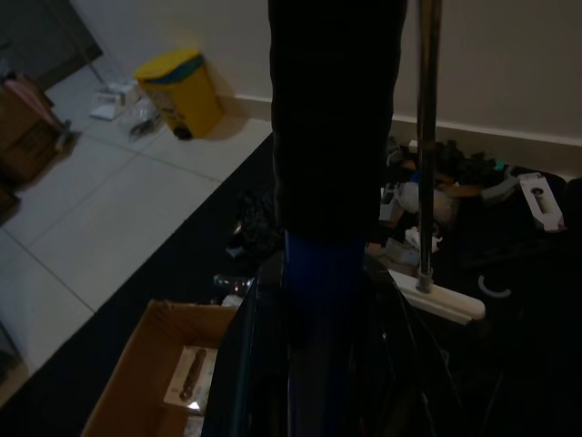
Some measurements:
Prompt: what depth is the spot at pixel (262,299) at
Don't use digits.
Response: seven centimetres

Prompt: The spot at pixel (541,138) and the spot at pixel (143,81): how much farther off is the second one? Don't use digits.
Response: thirty-five centimetres

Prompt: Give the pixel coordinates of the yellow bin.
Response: (183,90)

